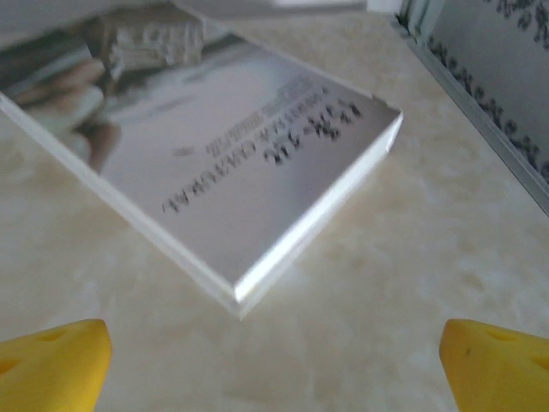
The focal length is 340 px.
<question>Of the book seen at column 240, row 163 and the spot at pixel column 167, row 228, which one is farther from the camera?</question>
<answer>The book seen at column 240, row 163 is further away.</answer>
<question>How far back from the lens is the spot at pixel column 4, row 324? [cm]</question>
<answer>Depth: 17.6 cm.</answer>
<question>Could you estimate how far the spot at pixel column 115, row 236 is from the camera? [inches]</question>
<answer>I'd estimate 8.3 in.</answer>
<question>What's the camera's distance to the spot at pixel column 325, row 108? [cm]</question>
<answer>Approximately 23.2 cm.</answer>
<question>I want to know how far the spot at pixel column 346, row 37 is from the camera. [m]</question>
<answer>Estimated at 0.376 m.</answer>
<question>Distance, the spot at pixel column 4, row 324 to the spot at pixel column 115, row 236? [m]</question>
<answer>Around 0.070 m, point to point.</answer>
